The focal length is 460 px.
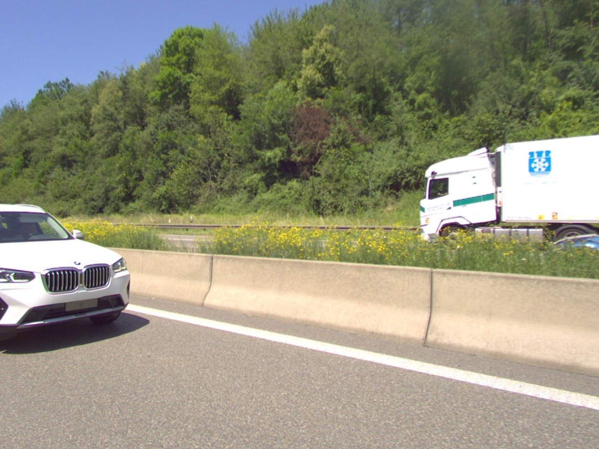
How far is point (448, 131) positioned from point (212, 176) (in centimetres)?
2200

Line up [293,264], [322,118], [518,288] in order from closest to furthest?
[518,288] → [293,264] → [322,118]

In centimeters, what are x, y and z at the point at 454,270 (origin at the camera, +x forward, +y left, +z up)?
(600, -187, -55)

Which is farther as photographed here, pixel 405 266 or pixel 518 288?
pixel 405 266

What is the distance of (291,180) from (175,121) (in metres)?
19.2

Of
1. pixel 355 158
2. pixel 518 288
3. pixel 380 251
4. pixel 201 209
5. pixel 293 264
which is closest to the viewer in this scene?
pixel 518 288

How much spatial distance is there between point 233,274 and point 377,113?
40345 mm

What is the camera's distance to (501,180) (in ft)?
61.7

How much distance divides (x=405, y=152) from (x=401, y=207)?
450 centimetres

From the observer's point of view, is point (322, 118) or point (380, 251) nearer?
point (380, 251)

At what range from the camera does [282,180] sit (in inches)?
1660

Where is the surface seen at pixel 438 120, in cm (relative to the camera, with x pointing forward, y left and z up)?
(4199, -1193, 885)

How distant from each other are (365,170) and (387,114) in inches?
366

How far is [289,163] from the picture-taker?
4358cm

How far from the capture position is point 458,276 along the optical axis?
17.4ft

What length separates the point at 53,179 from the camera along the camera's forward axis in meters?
66.1

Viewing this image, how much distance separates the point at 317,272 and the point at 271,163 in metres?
36.1

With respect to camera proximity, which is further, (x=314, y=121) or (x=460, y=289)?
(x=314, y=121)

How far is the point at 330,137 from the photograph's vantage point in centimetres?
3880

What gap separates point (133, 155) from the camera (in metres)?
57.1

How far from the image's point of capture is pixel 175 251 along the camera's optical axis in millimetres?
9618

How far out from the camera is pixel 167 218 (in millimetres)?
44502

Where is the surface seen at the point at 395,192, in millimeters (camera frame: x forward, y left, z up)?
(36539, -7181, 2420)
